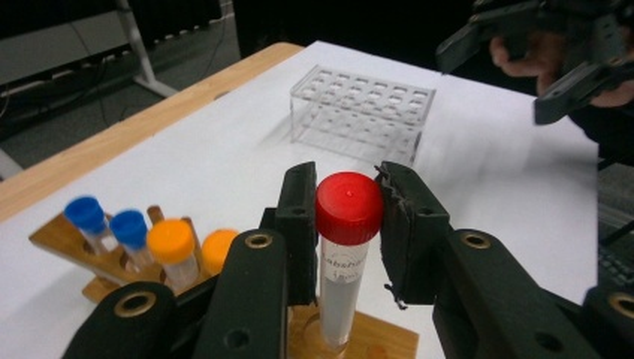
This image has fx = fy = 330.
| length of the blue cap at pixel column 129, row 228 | 0.022 meters. |
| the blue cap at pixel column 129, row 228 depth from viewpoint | 0.168 meters. |
